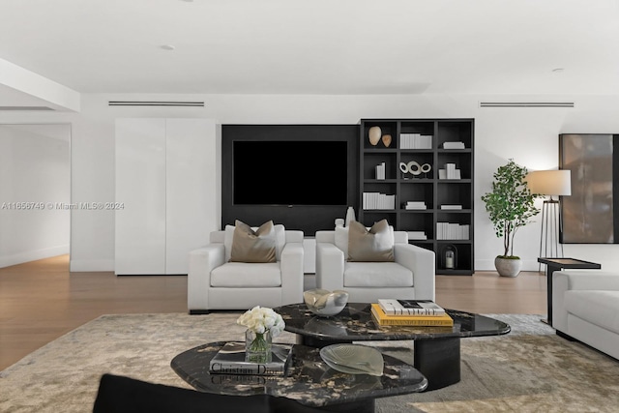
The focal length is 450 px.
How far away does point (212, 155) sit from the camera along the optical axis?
644 cm

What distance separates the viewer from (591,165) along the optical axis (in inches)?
263

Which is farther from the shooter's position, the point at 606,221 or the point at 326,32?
the point at 606,221

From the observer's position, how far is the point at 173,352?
3.09 meters

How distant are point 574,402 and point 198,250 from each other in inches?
125

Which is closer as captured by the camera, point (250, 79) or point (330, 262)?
point (330, 262)

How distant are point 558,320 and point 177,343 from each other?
289cm

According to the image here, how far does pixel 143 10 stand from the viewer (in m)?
3.83

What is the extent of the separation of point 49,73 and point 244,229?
3422 millimetres

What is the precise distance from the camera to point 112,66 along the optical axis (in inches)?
213

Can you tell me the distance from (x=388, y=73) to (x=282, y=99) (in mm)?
1788

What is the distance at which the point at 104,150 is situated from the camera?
679 cm

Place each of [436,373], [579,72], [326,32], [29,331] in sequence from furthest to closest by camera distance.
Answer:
[579,72]
[326,32]
[29,331]
[436,373]

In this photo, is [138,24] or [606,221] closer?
[138,24]

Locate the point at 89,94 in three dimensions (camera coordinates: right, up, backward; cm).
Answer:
(-331, 169, -676)

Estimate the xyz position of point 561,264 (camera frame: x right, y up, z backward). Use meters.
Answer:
(2.08, -0.48, -3.70)

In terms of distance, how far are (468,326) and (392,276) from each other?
1646 mm

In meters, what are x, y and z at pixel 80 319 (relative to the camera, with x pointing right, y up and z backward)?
(-2.04, -1.01, -4.00)

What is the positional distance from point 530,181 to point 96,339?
19.0 feet

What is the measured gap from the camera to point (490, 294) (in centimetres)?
512

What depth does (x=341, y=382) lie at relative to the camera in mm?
1759

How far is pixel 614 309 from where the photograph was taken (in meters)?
2.77

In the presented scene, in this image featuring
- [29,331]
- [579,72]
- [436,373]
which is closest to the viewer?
[436,373]
